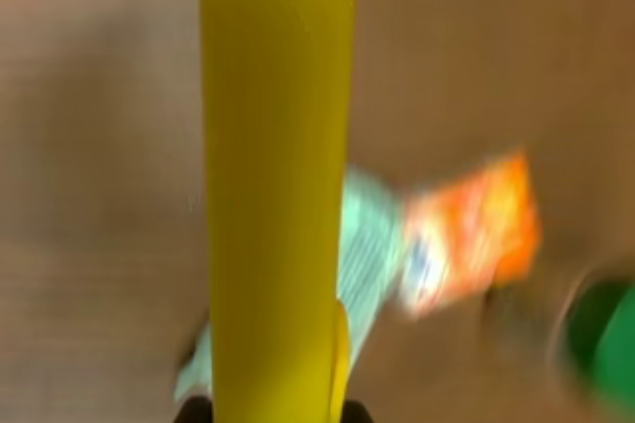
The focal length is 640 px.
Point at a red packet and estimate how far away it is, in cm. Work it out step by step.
Position in the image: (473, 230)
Edge pixels: (447, 187), (485, 288)
Size in pixels = sqrt((485 - 447)^2 + (288 - 187)^2) = 108 px
Actual size: about 5.5 cm
Distance = focal length * actual size / size in pixels = 640 * 5.5 / 108 = 32.6 cm
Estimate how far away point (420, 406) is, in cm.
34.8
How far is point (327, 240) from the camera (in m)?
0.065
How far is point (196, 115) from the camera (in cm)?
29.3
